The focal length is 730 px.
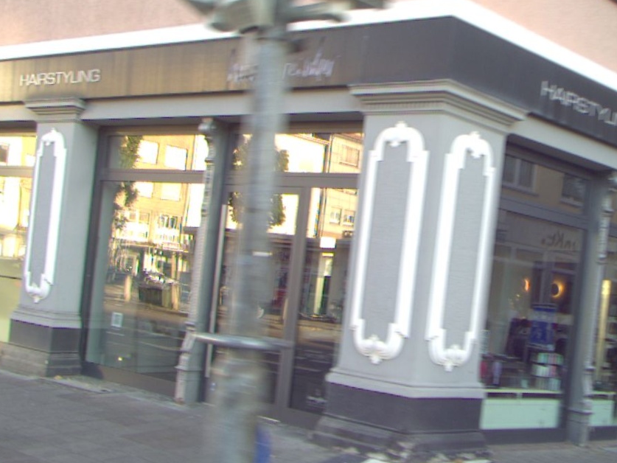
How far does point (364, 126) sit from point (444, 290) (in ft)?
5.34

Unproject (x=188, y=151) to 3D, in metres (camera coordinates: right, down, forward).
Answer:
(-1.57, -1.01, 10.34)

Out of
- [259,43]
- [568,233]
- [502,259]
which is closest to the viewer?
[259,43]

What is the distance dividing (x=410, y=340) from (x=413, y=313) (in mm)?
231

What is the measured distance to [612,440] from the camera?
787cm

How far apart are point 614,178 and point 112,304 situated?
613 centimetres

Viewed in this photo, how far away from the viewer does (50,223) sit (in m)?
9.49

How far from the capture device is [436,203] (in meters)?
6.31

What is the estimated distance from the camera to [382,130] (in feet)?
21.8

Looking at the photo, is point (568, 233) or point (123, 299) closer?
point (123, 299)

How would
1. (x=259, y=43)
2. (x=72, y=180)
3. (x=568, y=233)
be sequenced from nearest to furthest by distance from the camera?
(x=259, y=43)
(x=72, y=180)
(x=568, y=233)

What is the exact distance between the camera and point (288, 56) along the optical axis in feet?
7.57

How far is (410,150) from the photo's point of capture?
21.1 feet

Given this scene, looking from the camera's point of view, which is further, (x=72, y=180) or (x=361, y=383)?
(x=72, y=180)

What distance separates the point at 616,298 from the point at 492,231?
3.01 meters

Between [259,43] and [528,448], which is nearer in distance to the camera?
[259,43]

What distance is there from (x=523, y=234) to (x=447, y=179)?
17.1 ft

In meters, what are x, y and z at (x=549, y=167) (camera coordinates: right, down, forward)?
(2.70, -0.70, 7.97)

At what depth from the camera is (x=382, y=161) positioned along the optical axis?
21.6 feet

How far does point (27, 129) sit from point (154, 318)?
2.90 m

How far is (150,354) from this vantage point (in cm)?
1025

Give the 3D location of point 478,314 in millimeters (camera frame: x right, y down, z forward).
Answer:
(1561, 724, 6518)

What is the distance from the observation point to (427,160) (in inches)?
250
